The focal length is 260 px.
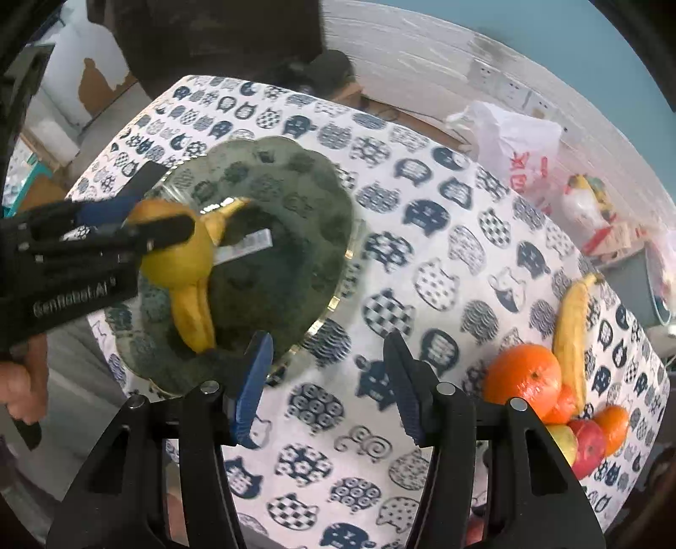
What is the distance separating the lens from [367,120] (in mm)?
259

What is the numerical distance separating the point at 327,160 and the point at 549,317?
0.26 metres

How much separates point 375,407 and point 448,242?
5.68 inches

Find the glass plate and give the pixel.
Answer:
(296, 177)

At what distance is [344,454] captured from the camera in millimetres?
159

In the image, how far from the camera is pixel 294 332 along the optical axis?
7.71 inches

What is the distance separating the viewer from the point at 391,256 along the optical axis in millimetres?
202

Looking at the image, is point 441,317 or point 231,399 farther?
point 441,317

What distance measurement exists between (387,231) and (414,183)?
62 mm

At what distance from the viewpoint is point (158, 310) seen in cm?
22.2

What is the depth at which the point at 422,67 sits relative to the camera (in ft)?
1.78

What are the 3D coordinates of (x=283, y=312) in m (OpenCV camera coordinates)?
(-0.035, 0.031, 0.209)

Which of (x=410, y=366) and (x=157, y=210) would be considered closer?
(x=410, y=366)

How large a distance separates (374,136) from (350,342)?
21.4 centimetres

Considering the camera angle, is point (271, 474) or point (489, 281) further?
point (489, 281)

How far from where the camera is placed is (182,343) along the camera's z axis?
20.9 centimetres

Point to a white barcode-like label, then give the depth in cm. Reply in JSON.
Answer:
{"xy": [244, 247], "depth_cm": 23.5}

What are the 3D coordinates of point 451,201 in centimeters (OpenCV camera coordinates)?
(11.4, -6.6, 21.3)

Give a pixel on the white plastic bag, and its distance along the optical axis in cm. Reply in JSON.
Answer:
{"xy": [519, 148], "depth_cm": 42.3}

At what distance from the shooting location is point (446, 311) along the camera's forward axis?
19.0 centimetres
